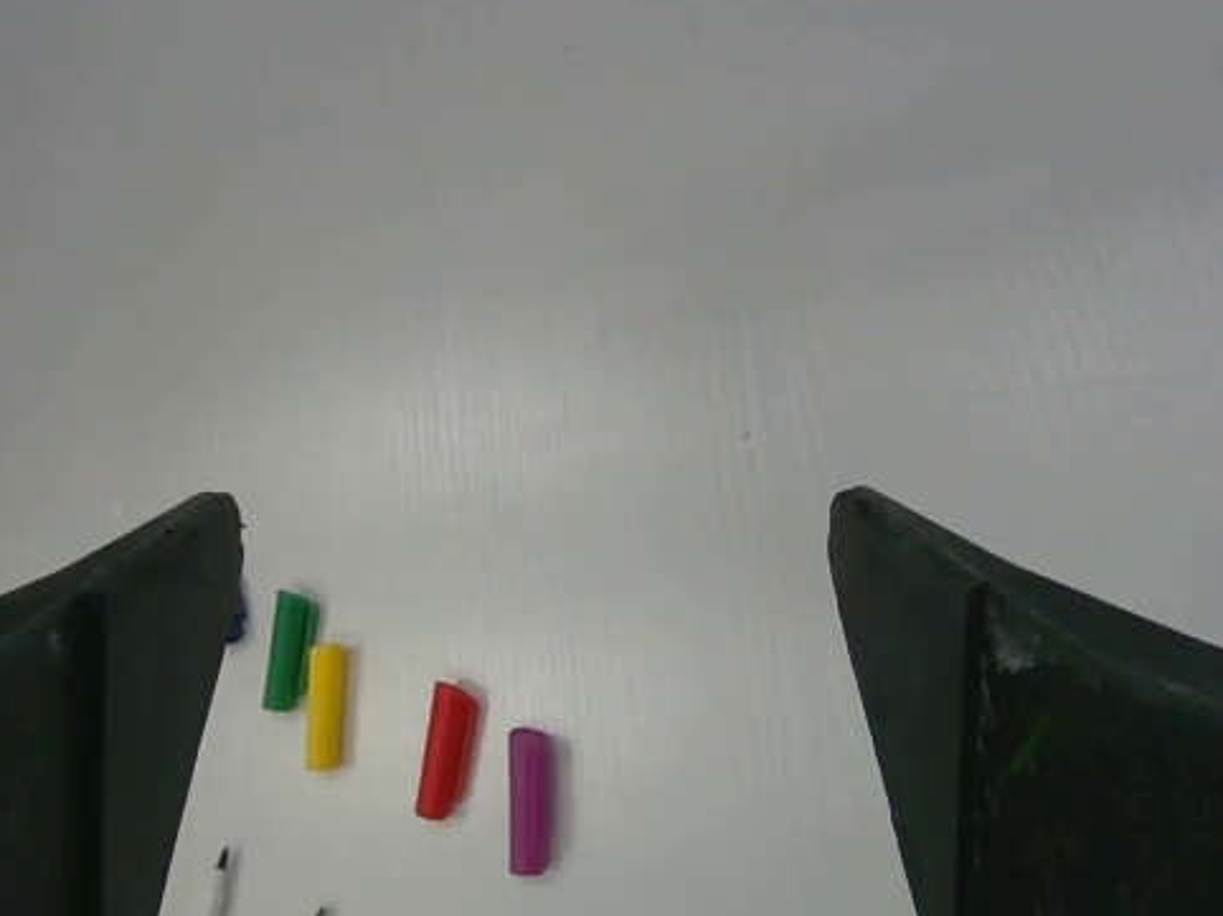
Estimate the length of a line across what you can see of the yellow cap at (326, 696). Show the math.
Actual size ≈ 4.3 cm
Edges: (324, 772), (329, 643)
Size in pixels = sqrt((329 - 324)^2 + (772 - 643)^2) = 129 px
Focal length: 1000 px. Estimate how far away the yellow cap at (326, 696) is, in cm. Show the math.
Distance from the camera = focal length * actual size / size in pixels = 1000 * 4.3 / 129 = 33.3 cm
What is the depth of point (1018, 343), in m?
0.273
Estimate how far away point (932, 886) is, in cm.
11.2
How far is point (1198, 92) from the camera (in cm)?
26.6
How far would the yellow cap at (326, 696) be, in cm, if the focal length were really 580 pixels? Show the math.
Distance from the camera = focal length * actual size / size in pixels = 580 * 4.3 / 129 = 19.3 cm
